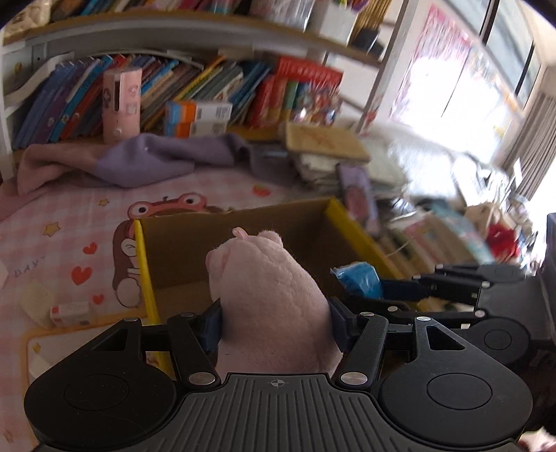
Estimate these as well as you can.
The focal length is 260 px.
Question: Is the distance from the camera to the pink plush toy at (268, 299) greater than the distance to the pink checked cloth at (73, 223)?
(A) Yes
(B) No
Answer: (B)

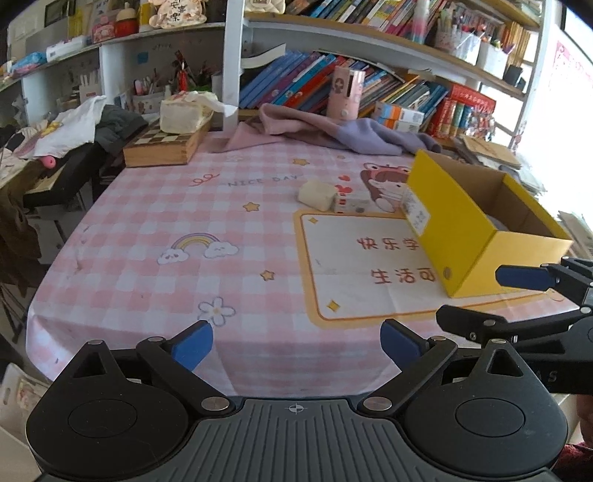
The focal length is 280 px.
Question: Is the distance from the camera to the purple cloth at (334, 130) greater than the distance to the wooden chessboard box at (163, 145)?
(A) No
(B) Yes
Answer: (B)

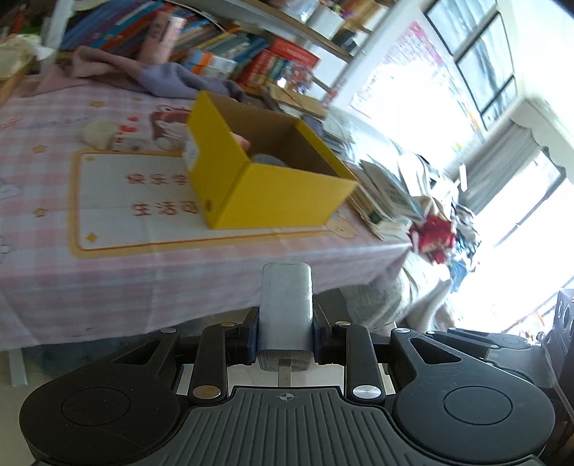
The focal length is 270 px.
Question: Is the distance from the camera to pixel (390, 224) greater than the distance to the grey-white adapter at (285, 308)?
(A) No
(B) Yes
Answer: (B)

